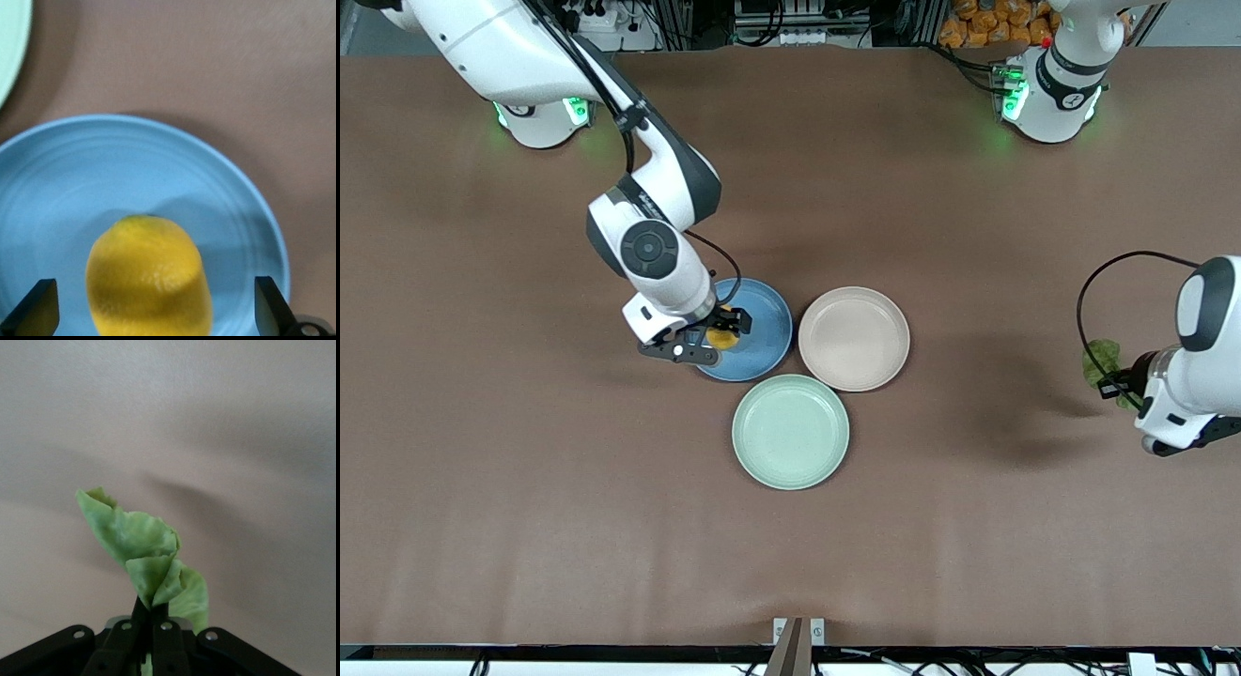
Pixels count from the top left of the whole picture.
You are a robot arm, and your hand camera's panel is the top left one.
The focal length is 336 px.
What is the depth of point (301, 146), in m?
0.190
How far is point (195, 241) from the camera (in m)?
0.191
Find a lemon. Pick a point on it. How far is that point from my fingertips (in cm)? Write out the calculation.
Where the fingertips would meet: at (157, 282), depth ≈ 16.4 cm
Lemon: at (149, 291), depth ≈ 14.2 cm
Ahead = object depth − fingertip depth = 14.2 − 16.4 = -2.2 cm
Right of the fingertips ≈ -0.2 cm
Down from the fingertips ≈ -0.4 cm
Total distance = √(ahead² + right² + down²) = √((-2.2)² + (-0.2)² + (-0.4)²) = 2.2 cm
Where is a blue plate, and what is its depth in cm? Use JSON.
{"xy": [31, 220], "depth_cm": 19.4}
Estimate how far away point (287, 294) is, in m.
0.176
